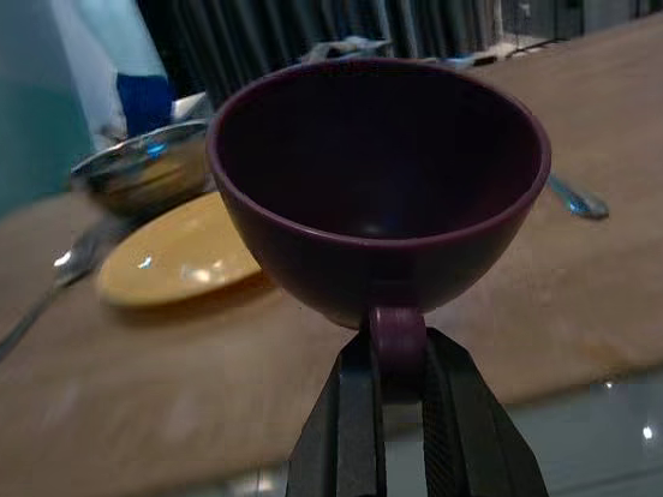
Question: What is the distance between the camera and the spoon seen at (x=584, y=204)? [mm]
Answer: 294 mm.

Question: What is the distance between the camera and the purple cup? [mm]
Answer: 163 mm.

Question: What is the distance between the camera and the cup handle? [mm]
Answer: 96 mm.

